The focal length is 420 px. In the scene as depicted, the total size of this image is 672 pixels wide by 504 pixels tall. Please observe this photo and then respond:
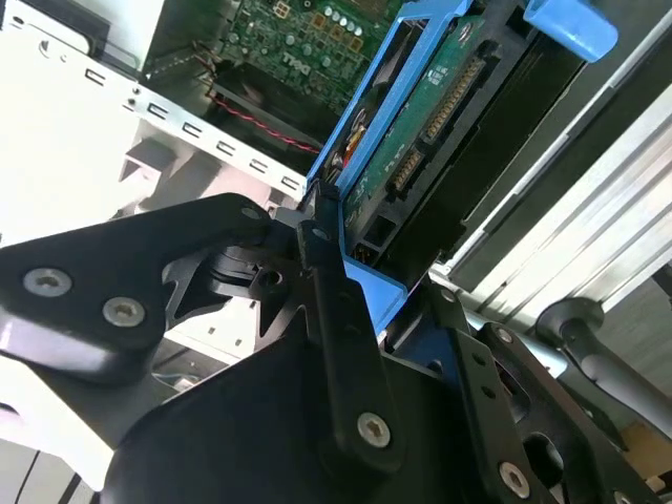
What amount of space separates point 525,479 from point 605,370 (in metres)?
0.489

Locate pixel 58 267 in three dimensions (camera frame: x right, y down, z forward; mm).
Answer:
(-46, 3, 69)

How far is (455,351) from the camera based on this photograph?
95 millimetres

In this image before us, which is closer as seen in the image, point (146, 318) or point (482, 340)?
point (146, 318)

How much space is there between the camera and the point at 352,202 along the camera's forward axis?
0.480 feet

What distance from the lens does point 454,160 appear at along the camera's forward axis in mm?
116

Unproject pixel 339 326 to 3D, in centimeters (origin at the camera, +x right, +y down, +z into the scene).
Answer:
(0.1, 1.5, 8.1)

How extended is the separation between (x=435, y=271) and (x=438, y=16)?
0.196 m

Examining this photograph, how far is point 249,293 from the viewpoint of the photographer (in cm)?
11.0

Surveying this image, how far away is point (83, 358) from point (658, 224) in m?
0.564

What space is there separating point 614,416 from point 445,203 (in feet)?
7.464

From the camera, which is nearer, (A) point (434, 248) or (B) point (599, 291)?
(A) point (434, 248)

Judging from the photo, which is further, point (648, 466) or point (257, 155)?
point (648, 466)

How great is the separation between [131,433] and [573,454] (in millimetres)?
87

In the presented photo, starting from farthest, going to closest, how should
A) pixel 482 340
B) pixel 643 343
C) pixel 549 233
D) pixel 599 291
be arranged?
pixel 643 343 → pixel 599 291 → pixel 549 233 → pixel 482 340

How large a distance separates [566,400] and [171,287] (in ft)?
0.316

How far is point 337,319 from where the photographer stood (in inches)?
3.25

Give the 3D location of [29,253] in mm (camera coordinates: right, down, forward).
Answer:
(-51, 1, 69)

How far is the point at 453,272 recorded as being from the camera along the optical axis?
295 millimetres

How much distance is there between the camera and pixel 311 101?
1.067ft

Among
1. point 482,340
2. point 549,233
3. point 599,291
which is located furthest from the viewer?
point 599,291

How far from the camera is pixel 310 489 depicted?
5.9cm

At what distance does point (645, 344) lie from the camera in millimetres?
1652
